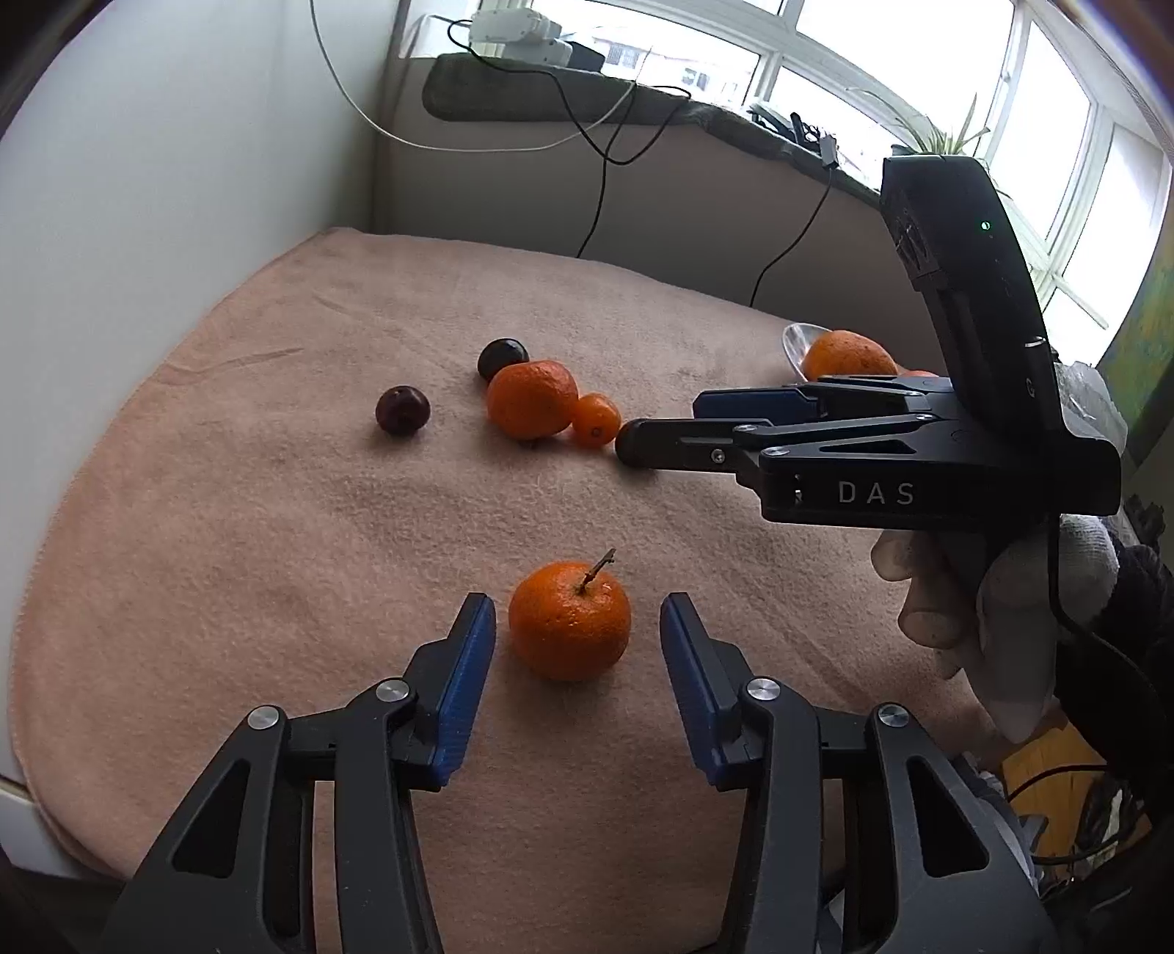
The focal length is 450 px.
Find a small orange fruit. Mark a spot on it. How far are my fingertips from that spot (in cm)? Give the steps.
Where the fingertips would meet: pixel (577, 605), depth ≈ 13.1 cm
Small orange fruit: pixel (569, 610), depth ≈ 12.0 cm
Ahead = object depth - fingertip depth = 12.0 - 13.1 = -1.1 cm
Right of the fingertips ≈ -0.2 cm
Down from the fingertips ≈ -0.1 cm
Straight-line distance = √(ahead² + right² + down²) = √((-1.1)² + (-0.2)² + (-0.1)²) = 1.1 cm
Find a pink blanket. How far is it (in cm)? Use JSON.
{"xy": [242, 548], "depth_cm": 13.0}
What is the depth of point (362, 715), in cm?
6.8
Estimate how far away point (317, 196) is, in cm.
29.6
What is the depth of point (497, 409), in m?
0.190
